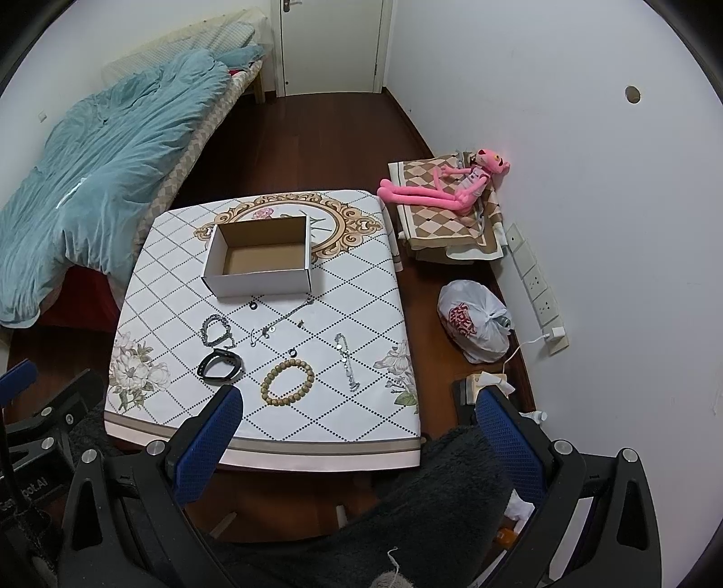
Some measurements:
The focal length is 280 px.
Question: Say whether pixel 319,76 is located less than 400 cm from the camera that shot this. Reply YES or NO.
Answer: YES

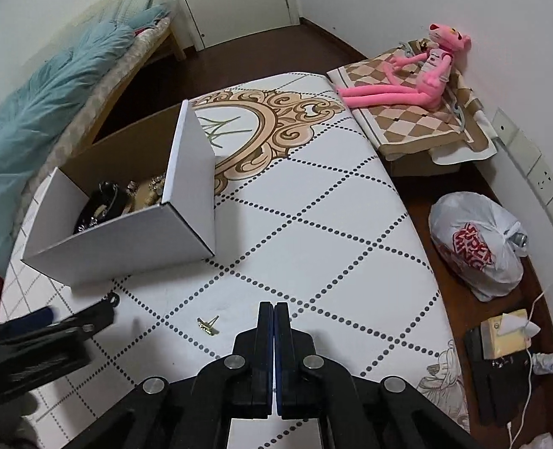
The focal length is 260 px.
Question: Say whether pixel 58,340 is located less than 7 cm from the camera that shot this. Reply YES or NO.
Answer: NO

